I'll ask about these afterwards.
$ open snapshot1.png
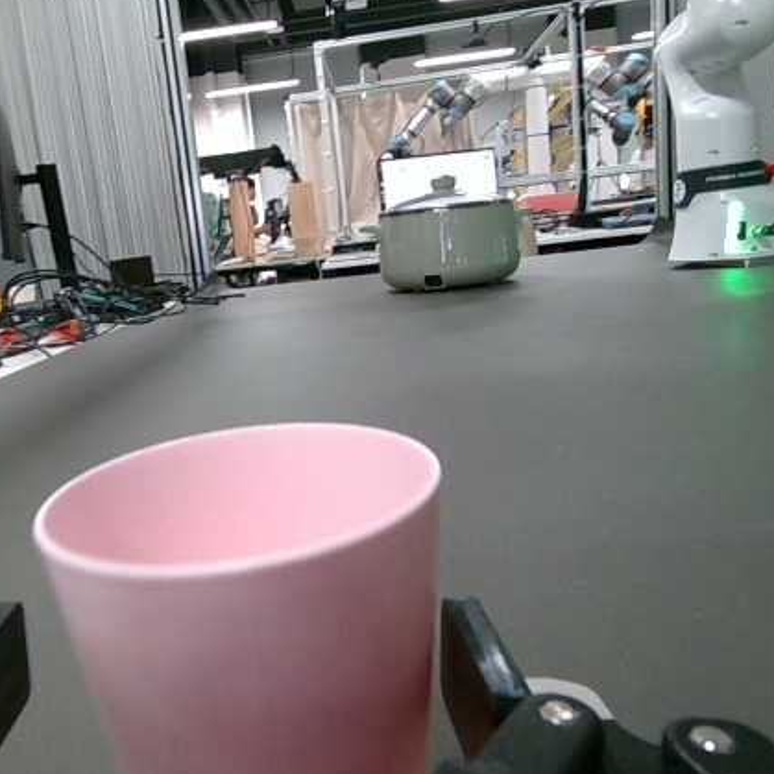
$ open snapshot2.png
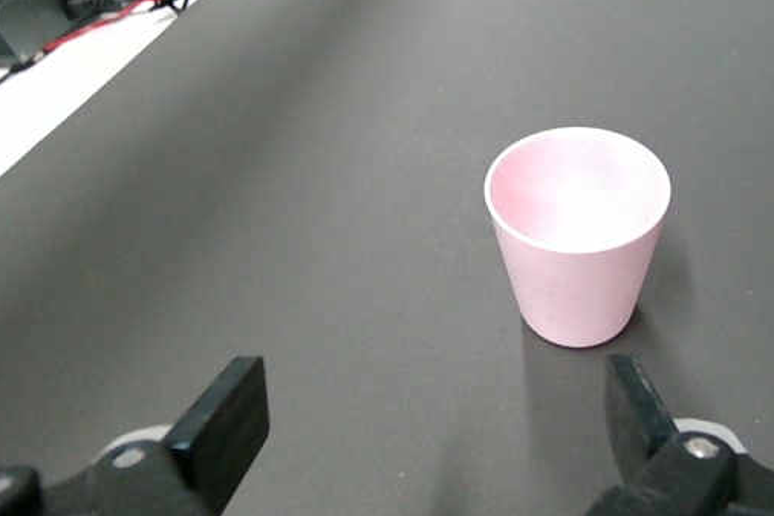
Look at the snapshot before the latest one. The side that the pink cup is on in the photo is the left.
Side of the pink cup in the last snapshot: right.
